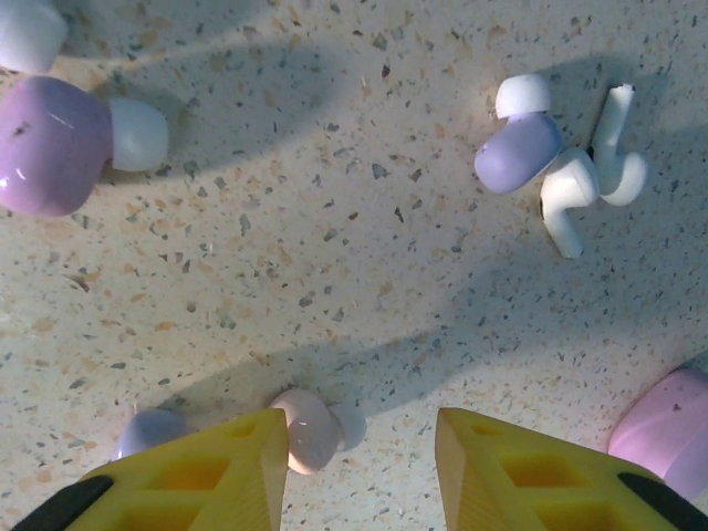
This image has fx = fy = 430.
Input: how far the tiny pale-pink earbud at <310, 429> from point <649, 115>
Measure in inches. Digits only.
Output: 5
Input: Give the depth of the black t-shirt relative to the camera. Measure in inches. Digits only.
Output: black t-shirt not visible
